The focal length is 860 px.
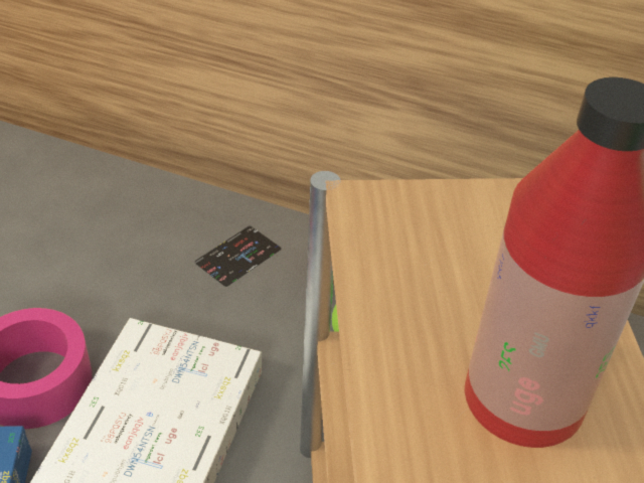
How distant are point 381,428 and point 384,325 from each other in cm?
6.8

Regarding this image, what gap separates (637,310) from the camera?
1.21m

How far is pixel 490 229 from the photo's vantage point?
1.786ft

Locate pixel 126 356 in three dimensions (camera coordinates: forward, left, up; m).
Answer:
(0.822, 0.186, -0.110)

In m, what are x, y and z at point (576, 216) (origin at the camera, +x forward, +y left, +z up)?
(0.337, -0.099, 0.010)

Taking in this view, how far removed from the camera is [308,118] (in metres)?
1.21

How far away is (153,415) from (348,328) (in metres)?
0.35

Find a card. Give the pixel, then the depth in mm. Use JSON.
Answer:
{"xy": [237, 256], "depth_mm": 971}

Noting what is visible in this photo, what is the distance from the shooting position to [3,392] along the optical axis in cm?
76.9

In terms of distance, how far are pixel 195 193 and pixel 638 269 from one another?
755 millimetres

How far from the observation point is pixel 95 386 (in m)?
0.80

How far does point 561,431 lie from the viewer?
423mm

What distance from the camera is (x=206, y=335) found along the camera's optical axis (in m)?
0.89

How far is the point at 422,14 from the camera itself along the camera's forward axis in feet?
3.42

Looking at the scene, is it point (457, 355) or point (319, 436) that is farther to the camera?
point (319, 436)

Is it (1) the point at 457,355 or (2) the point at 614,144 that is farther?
(1) the point at 457,355

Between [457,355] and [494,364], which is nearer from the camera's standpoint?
[494,364]

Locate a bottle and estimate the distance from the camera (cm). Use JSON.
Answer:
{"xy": [564, 276], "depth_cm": 34.9}

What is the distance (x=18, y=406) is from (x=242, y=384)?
0.20 meters
